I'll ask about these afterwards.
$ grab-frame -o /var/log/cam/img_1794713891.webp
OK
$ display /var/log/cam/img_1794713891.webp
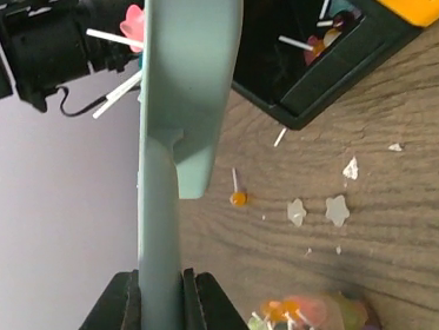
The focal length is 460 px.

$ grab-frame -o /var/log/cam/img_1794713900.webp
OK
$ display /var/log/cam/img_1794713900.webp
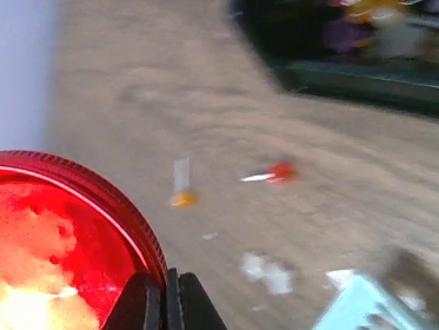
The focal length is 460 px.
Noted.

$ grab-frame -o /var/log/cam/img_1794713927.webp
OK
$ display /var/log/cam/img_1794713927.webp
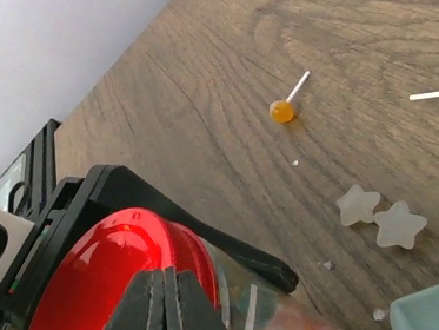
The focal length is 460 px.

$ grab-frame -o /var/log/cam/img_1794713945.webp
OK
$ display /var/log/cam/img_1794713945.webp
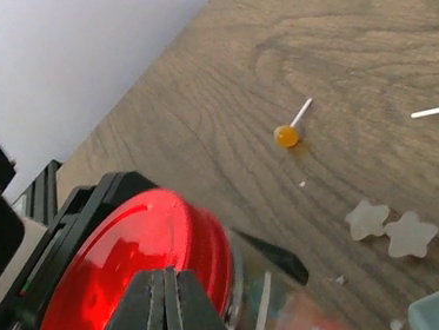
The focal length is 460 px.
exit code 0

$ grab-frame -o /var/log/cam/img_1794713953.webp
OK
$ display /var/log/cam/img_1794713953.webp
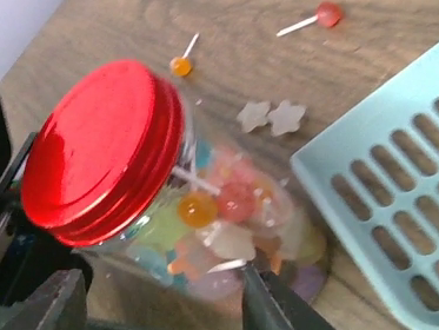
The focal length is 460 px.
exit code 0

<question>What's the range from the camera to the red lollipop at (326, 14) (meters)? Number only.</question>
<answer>0.274</answer>
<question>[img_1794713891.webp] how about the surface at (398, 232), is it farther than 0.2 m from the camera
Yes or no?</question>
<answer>yes</answer>
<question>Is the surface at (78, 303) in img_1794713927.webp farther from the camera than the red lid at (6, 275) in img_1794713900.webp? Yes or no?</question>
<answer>yes</answer>
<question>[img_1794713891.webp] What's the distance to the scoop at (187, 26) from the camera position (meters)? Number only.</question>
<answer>0.104</answer>
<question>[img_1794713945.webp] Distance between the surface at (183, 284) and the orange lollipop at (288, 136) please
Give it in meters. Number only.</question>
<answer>0.229</answer>
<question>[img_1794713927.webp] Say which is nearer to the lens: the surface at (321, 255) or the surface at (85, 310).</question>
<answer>surface at (85, 310)</answer>
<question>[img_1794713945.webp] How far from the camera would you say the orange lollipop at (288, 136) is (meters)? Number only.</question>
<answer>0.305</answer>
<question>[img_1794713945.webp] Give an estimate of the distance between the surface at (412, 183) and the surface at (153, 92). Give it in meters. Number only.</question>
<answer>0.375</answer>
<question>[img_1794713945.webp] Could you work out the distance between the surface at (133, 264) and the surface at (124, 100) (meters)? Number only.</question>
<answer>0.508</answer>
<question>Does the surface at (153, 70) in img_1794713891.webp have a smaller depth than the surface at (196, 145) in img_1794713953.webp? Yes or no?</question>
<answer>yes</answer>
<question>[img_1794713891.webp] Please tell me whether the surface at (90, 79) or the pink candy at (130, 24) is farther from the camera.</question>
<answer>surface at (90, 79)</answer>
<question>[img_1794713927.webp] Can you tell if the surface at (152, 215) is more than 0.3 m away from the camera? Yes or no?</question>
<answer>no</answer>
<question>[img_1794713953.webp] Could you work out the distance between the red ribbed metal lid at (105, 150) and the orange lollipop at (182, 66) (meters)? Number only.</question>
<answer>0.211</answer>
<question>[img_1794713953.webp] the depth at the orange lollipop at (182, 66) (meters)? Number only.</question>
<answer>0.335</answer>
